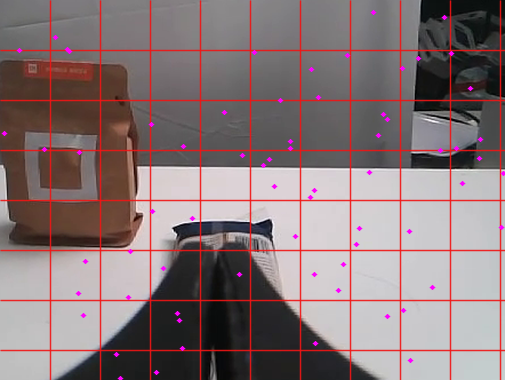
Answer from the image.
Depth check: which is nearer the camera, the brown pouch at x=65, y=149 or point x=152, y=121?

brown pouch at x=65, y=149

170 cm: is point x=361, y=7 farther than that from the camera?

No.

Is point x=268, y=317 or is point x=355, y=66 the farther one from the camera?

point x=355, y=66

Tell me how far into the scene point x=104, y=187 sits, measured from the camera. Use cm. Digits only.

54.3

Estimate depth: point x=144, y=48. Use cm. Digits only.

93.6

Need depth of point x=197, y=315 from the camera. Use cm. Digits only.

8.7

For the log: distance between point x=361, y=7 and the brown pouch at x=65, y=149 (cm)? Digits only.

58.8

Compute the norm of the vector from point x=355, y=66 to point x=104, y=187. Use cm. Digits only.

56.8

